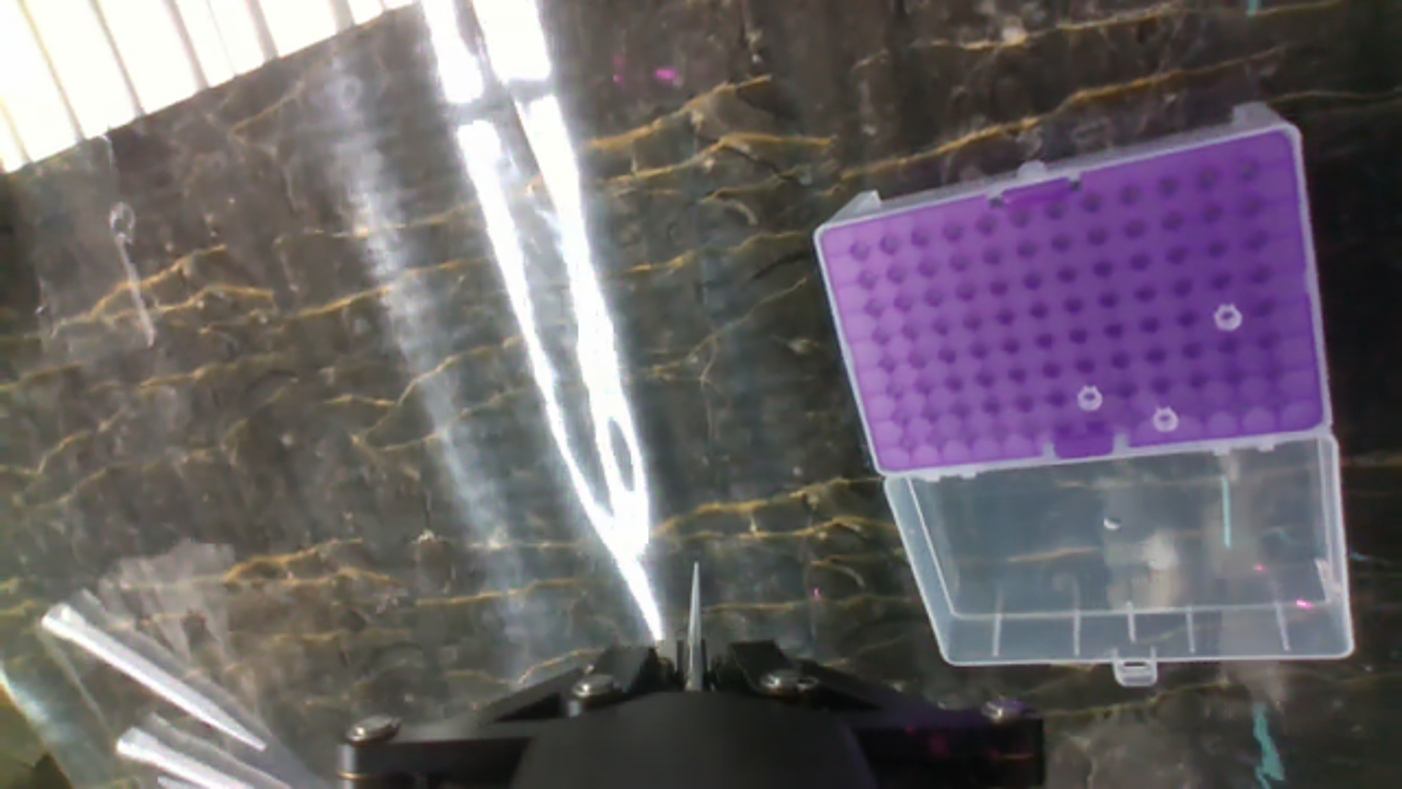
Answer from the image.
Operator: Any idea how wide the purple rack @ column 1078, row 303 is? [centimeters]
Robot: 8.2 cm, roughly.
